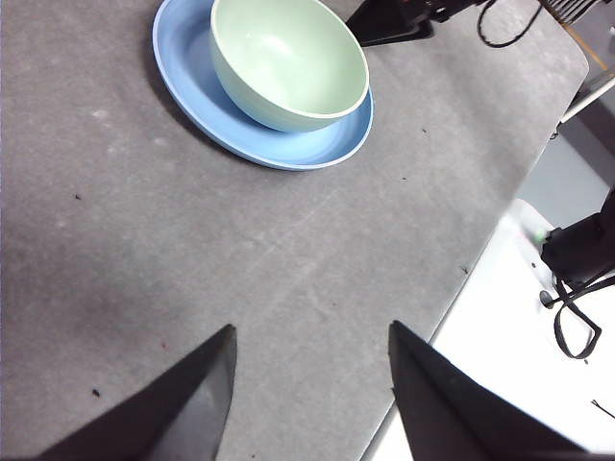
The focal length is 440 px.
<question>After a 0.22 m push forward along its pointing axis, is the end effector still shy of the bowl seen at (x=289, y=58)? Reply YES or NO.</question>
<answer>YES.</answer>
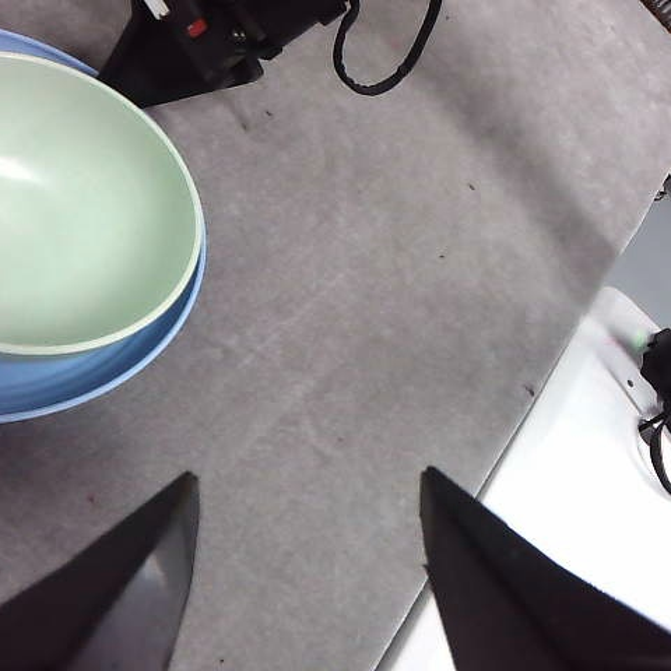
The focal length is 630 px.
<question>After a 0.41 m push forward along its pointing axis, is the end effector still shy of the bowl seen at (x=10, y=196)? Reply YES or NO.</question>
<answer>NO.</answer>
